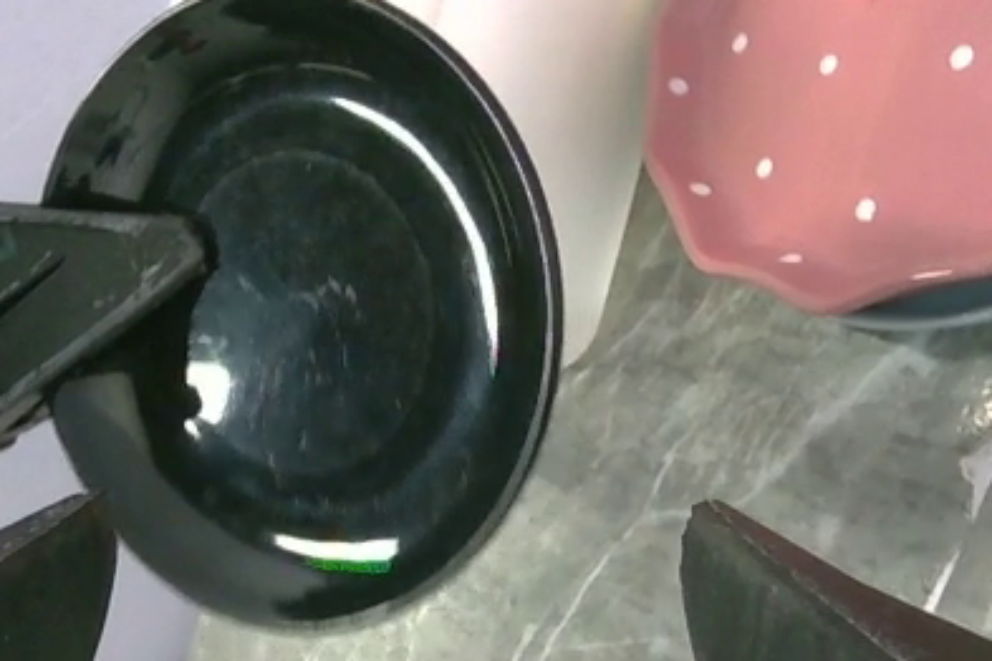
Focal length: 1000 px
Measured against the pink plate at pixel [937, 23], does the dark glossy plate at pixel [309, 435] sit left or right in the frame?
left

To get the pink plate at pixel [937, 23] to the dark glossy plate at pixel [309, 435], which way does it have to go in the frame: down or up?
down

